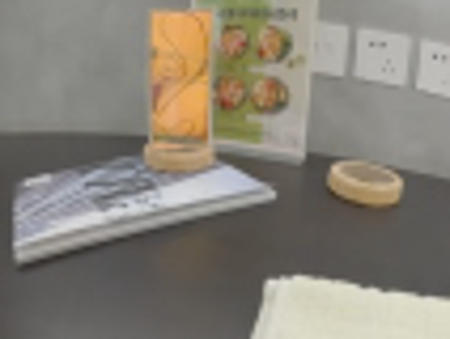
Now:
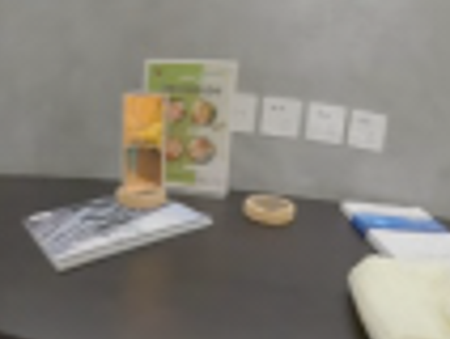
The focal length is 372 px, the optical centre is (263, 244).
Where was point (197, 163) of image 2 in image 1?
[264, 112]
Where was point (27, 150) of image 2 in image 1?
[57, 103]
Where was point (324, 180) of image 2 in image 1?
[440, 149]
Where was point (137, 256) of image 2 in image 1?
[143, 245]
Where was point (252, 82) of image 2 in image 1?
[341, 9]
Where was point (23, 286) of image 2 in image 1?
out of view
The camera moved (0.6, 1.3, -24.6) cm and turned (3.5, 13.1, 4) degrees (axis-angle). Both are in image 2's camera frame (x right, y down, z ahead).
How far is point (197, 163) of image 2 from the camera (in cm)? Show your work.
Same point in image 1: (264, 112)
Lens distortion: too large to triangulate
Estimated depth ≈ 81.4 cm
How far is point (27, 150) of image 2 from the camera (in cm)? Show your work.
Same point in image 1: (57, 103)
Lens distortion: too large to triangulate
Estimated depth ≈ 84.9 cm
